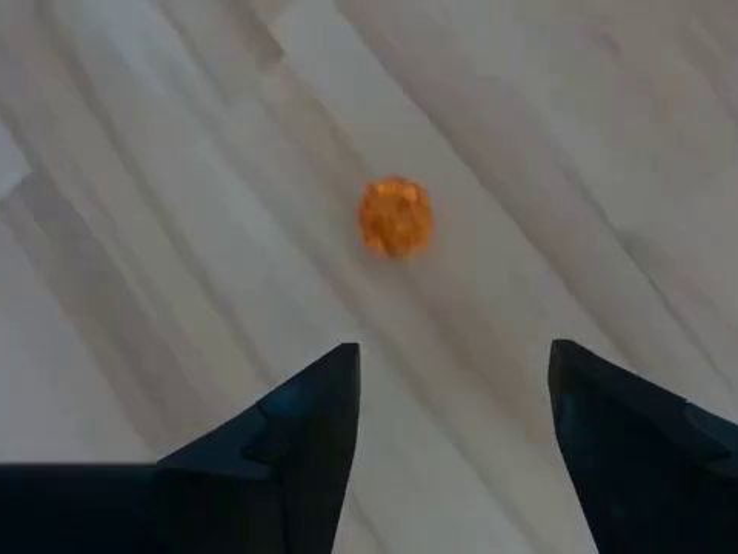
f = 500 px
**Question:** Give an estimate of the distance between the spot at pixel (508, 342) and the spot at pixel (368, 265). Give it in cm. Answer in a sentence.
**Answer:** The vector from the spot at pixel (508, 342) to the spot at pixel (368, 265) has a length of 5.0 centimeters.

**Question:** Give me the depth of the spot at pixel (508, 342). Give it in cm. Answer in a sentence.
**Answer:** Along the camera's viewing axis, the spot at pixel (508, 342) is 15.1 centimeters out.

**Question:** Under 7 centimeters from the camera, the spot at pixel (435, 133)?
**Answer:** nope

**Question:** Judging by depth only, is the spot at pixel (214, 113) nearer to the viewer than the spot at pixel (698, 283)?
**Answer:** nope

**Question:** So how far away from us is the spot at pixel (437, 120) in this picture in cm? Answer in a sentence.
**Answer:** The spot at pixel (437, 120) lies at roughly 15.8 centimeters from the camera.

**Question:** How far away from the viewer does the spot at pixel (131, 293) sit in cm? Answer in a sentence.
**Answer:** Measured from the camera, the spot at pixel (131, 293) is 18.1 centimeters away.

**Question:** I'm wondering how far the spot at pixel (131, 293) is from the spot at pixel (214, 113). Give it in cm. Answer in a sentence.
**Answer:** The spot at pixel (131, 293) lies at a distance from the spot at pixel (214, 113) of about 6.9 centimeters.

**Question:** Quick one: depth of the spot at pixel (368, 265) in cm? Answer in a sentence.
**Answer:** The spot at pixel (368, 265) appears at a camera distance of 16.2 centimeters.

